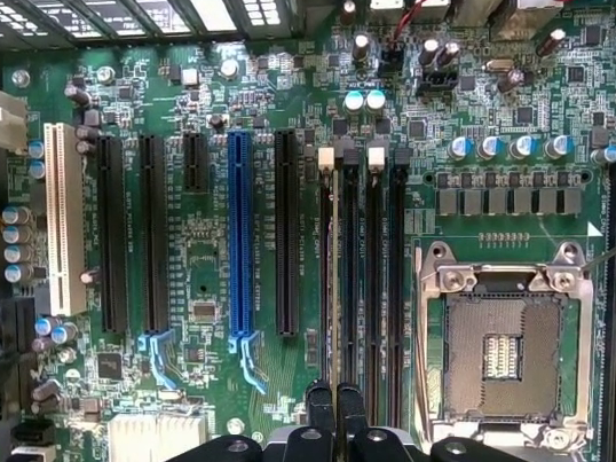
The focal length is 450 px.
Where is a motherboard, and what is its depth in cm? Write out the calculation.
Position in the image: (269, 217)
Edges: (34, 266), (613, 241)
Size in the image = sqrt((613 - 34)^2 + (266 - 241)^2) = 580 px
Physical size ≈ 26.5 cm
Depth = focal length * physical size / size in the image = 450 * 26.5 / 580 = 20.6 cm
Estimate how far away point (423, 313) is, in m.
0.200
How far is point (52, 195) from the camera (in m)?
0.198
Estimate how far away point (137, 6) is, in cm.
17.4
